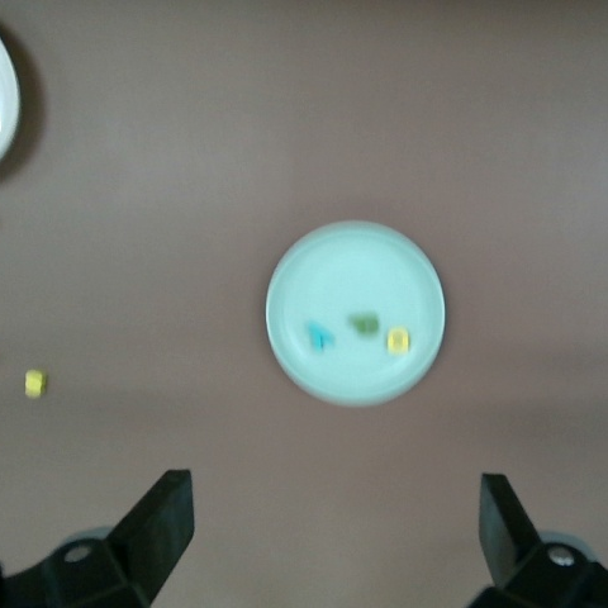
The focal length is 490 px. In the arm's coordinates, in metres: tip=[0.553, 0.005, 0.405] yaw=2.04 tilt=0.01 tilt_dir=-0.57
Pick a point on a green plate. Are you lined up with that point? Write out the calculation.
Green plate: at (354, 303)
Spot straight below the gripper: (363, 315)
Gap right in the image ~ -0.012 m
Gap up in the image ~ 0.014 m
Image right, in the arm's axes = (cos(yaw), sin(yaw)) = (cos(2.04), sin(2.04)) = (-0.452, 0.892)
Image up, in the arm's axes = (-sin(yaw), cos(yaw)) = (-0.892, -0.452)
Move = gap right * image right + gap up * image up = -0.012 * (-0.452, 0.892) + 0.014 * (-0.892, -0.452) = (-0.007, -0.017) m
Goal = tip + move = (0.553, 0.005) + (-0.007, -0.017) = (0.546, -0.012) m
Distance to move = sqrt((-0.007)**2 + (-0.017)**2) = 0.018 m
Lined up (within 0.02 m)? 0.018 < 0.02, so yes
